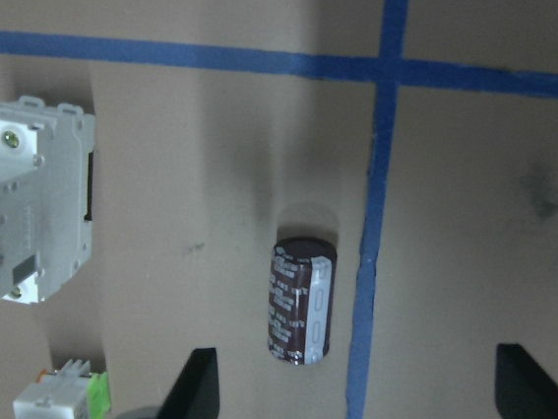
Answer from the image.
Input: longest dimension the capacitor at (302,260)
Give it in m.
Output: 0.058 metres
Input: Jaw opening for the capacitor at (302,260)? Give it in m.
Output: 0.028 metres
